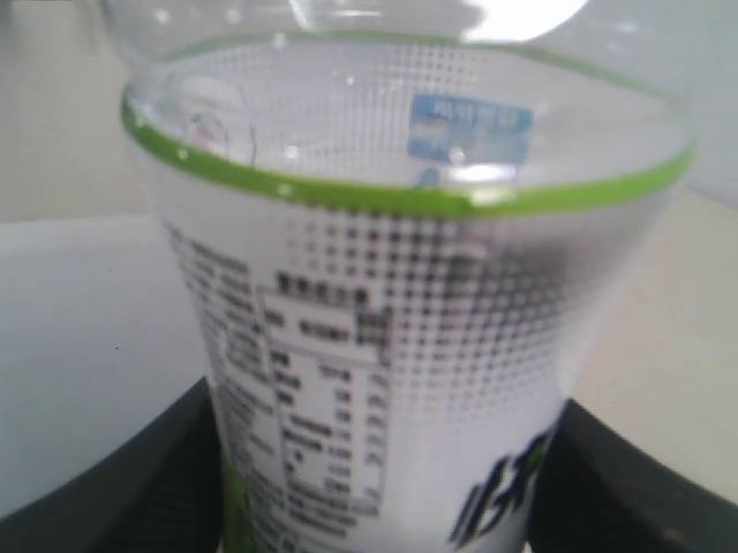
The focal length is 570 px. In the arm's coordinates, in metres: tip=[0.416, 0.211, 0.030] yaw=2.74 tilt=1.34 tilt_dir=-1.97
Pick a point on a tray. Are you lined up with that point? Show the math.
Tray: at (80, 345)
Spot straight below the gripper: below the picture
Gap right in the picture: about -0.119 m
Gap up in the picture: about 0.099 m
Picture right, in the arm's axes = (cos(yaw), sin(yaw)) = (cos(2.74), sin(2.74)) = (-0.920, 0.391)
Picture up, in the arm's axes = (-sin(yaw), cos(yaw)) = (-0.391, -0.920)
Move = gap right * picture right + gap up * picture up = -0.119 * (-0.920, 0.391) + 0.099 * (-0.391, -0.920) = (0.071, -0.138) m
Goal = tip + move = (0.416, 0.211) + (0.071, -0.138) = (0.487, 0.073) m
Distance to move = sqrt(0.071^2 + (-0.138)^2) = 0.155 m
Lined up (within 0.02 m)? 0.155 >= 0.02, so no
